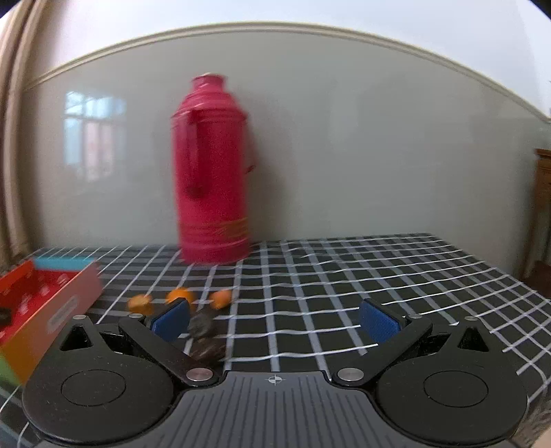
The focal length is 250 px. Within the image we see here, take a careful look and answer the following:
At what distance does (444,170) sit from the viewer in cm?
60.6

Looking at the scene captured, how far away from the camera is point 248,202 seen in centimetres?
58.8

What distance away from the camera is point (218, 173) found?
428 mm

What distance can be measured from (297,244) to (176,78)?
0.490 metres

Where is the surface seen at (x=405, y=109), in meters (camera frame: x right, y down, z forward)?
(0.345, -0.338, 0.556)

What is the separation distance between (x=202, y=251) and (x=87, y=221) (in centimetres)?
39.0

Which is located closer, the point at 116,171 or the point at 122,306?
the point at 122,306

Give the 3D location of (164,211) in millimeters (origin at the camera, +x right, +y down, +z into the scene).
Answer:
(-261, -64, 574)

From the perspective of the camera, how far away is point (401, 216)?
2.060 feet

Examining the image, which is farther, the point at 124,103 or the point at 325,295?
the point at 124,103

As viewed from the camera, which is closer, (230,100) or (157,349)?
(157,349)

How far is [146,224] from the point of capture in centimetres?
57.7

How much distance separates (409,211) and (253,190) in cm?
41.5

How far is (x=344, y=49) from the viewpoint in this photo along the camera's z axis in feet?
1.664

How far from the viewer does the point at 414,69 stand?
20.78 inches

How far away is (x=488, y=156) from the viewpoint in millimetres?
606

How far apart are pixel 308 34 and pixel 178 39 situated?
0.324 meters

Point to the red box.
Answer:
(45, 303)
